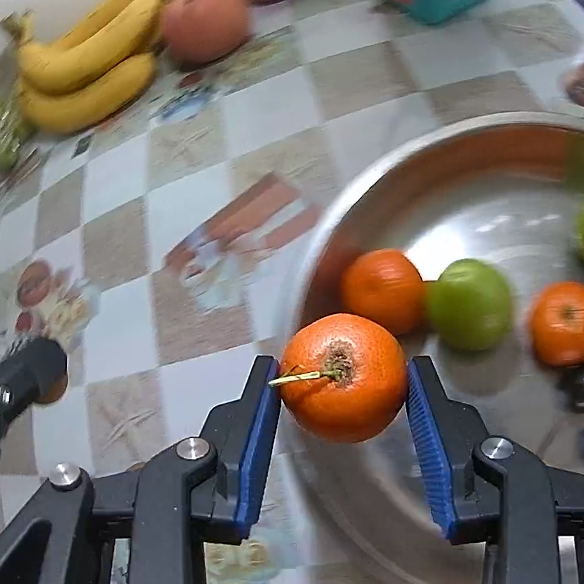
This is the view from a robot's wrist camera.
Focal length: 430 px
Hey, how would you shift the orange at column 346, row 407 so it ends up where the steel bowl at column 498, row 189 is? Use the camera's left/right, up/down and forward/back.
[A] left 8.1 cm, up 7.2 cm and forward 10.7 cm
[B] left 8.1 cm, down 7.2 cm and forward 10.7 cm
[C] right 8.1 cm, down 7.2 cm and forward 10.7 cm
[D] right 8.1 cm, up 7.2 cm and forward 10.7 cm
[D] right 8.1 cm, up 7.2 cm and forward 10.7 cm
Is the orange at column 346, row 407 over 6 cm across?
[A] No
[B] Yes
[A] No
